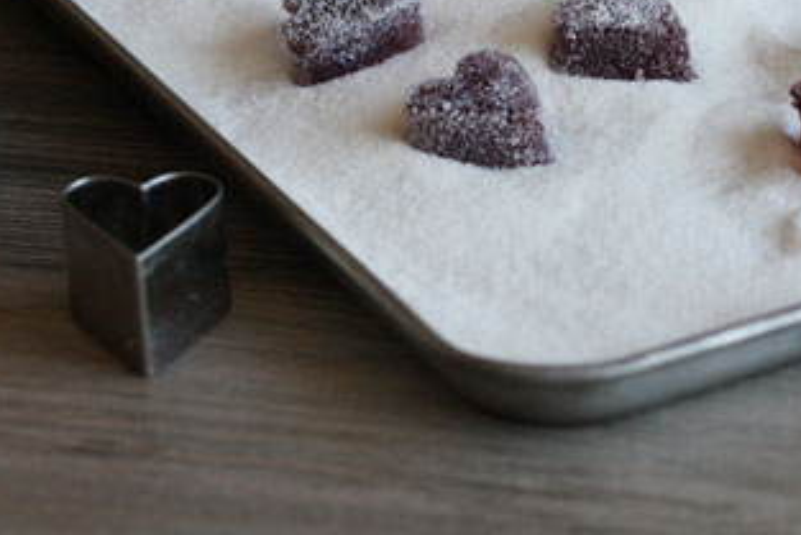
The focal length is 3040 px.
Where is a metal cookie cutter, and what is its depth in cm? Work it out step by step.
Position in the image: (147, 264)
Opposite edges: (142, 185), (152, 375)
Size in pixels = √((152 − 142)² + (375 − 185)²) = 190 px
Real size ≈ 2.8 cm
Depth = focal length × real size / size in pixels = 3040 × 2.8 / 190 = 44.8 cm
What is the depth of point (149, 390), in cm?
45.5
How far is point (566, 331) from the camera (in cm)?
45.0
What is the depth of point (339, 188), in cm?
48.1
